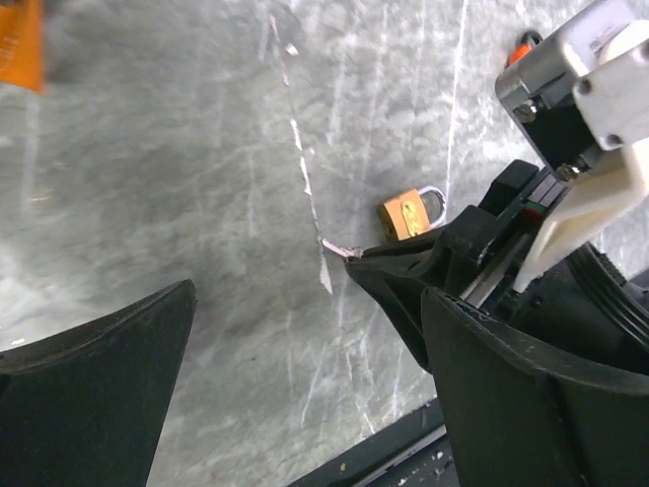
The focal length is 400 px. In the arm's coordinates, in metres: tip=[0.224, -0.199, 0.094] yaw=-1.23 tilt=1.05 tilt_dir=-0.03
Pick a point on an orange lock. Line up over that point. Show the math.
Orange lock: at (21, 19)
Where the gripper would land: (233, 284)
Error right in the image ≈ -0.095 m
Error up in the image ≈ 0.095 m
Image right, in the arm's axes = (cos(yaw), sin(yaw)) = (cos(-1.23), sin(-1.23)) = (0.334, -0.942)
Image up, in the arm's axes = (-sin(yaw), cos(yaw)) = (0.942, 0.334)
Move = error right * image right + error up * image up = -0.095 * (0.334, -0.942) + 0.095 * (0.942, 0.334) = (0.058, 0.121) m
Target = tip + move = (0.224, -0.199) + (0.058, 0.121) = (0.282, -0.078) m
Length of the move = sqrt(0.058^2 + 0.121^2) = 0.134 m
Already lined up (within 0.02 m)? 0.134 >= 0.02, so no
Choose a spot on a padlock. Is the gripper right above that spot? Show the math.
Padlock: at (404, 218)
Where the gripper would land: (233, 284)
Error right in the image ≈ 0.111 m
Error up in the image ≈ 0.043 m
Image right, in the arm's axes = (cos(yaw), sin(yaw)) = (cos(-1.23), sin(-1.23)) = (0.334, -0.942)
Image up, in the arm's axes = (-sin(yaw), cos(yaw)) = (0.942, 0.334)
Move = error right * image right + error up * image up = 0.111 * (0.334, -0.942) + 0.043 * (0.942, 0.334) = (0.078, -0.090) m
Target = tip + move = (0.224, -0.199) + (0.078, -0.090) = (0.302, -0.289) m
Length of the move = sqrt(0.078^2 + (-0.090)^2) = 0.119 m
Lined up (within 0.02 m)? 0.119 >= 0.02, so no
